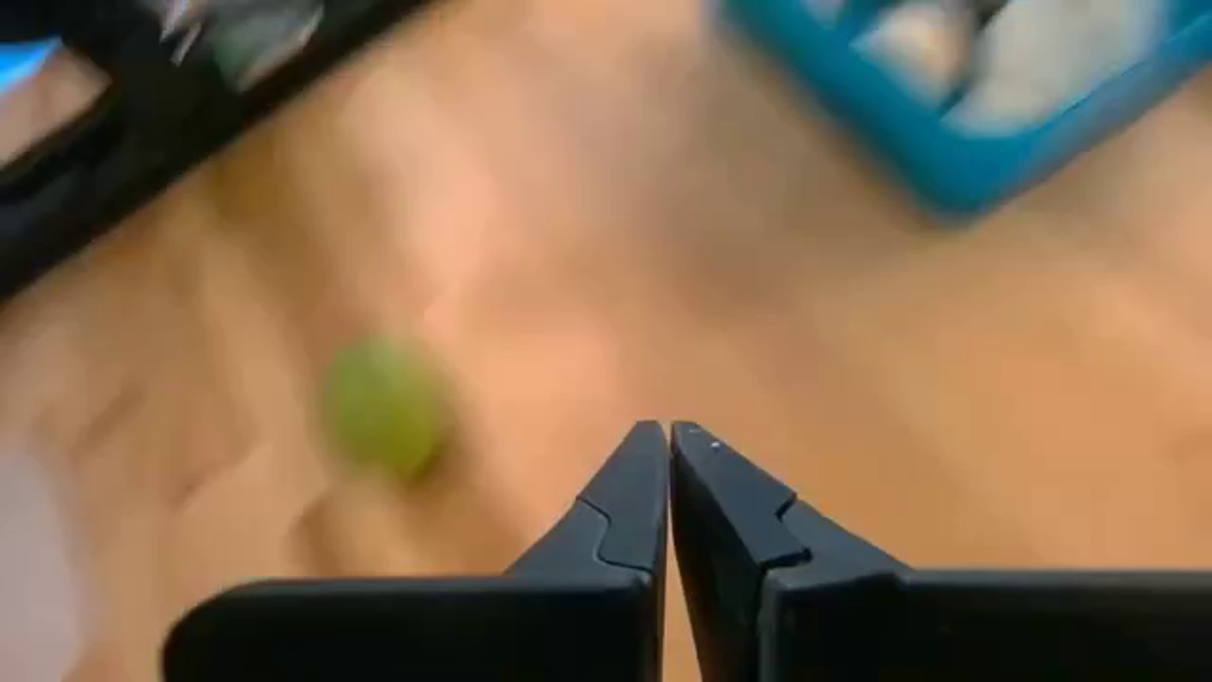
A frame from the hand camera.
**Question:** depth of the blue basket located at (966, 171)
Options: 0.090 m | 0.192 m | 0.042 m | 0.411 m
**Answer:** 0.192 m

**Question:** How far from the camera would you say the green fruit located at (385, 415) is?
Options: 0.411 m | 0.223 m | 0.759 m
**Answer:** 0.223 m

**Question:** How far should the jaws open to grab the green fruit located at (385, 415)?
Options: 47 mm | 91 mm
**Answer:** 47 mm

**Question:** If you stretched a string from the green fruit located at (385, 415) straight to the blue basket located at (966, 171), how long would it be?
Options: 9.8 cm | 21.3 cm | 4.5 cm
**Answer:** 21.3 cm

